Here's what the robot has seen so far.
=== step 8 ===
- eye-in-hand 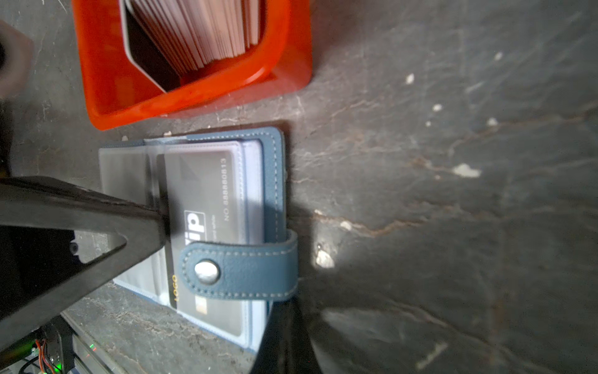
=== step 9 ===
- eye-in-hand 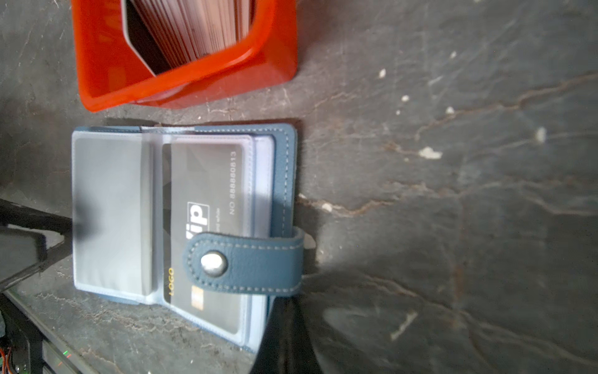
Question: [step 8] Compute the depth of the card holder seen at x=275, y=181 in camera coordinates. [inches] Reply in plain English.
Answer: Estimated at 3.4in.

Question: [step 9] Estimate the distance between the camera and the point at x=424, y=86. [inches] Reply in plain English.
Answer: The depth is 2.8in.

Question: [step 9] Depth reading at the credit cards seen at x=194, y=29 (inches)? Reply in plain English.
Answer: 3.4in or so.

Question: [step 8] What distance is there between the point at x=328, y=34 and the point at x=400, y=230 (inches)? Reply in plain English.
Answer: Close to 2.8in.

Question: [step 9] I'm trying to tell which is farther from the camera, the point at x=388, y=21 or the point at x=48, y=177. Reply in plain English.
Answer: The point at x=48, y=177 sits farther back.

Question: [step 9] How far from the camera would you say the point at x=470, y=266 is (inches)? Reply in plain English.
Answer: Estimated at 2.7in.

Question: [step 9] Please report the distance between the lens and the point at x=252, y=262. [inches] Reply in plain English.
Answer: It's about 3.0in away.

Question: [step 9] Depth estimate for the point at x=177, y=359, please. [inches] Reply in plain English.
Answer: Roughly 5.4in from the viewpoint.

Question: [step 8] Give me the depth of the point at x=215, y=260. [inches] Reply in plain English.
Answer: It's roughly 3.0in from the lens.

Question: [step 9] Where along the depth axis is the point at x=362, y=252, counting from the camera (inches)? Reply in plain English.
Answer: The point at x=362, y=252 sits about 3.3in away.

